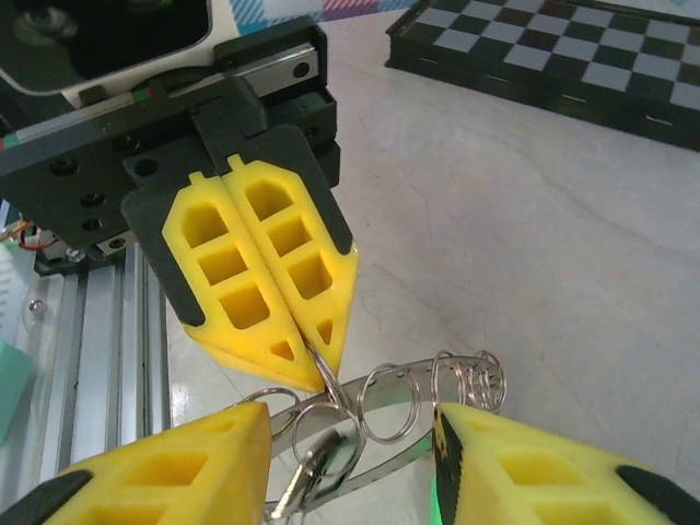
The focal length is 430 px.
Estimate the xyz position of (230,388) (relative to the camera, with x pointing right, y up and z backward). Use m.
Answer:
(-0.078, -0.085, -0.292)

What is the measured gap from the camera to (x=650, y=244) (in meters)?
0.351

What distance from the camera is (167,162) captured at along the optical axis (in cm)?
11.9

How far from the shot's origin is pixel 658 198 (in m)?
0.380

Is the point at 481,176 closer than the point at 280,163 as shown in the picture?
No

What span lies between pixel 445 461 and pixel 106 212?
11.8cm

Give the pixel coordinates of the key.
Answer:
(310, 473)

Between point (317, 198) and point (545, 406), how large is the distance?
9.34 inches

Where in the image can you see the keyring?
[436,394]

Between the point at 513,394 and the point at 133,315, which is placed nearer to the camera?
the point at 513,394

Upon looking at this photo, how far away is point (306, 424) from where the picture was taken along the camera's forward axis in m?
0.118

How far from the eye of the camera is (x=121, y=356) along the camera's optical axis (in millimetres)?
309

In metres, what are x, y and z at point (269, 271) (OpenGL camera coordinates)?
(-0.020, -0.002, -0.115)

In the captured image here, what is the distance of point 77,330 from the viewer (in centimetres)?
32.5

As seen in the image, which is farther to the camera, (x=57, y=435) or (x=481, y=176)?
(x=481, y=176)

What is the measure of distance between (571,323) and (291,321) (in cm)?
27.0

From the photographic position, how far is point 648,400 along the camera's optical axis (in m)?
0.277

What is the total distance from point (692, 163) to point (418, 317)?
31.9 centimetres

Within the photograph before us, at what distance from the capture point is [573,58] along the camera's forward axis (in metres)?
0.446
